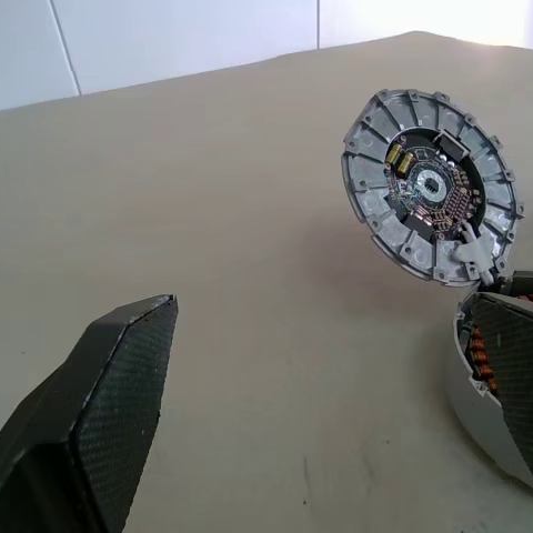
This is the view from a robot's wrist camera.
Input: How wide is the lid near column 428, row 178 where the fingers would close on it?
A: 11.6 centimeters
B: 8.0 centimeters
Output: B
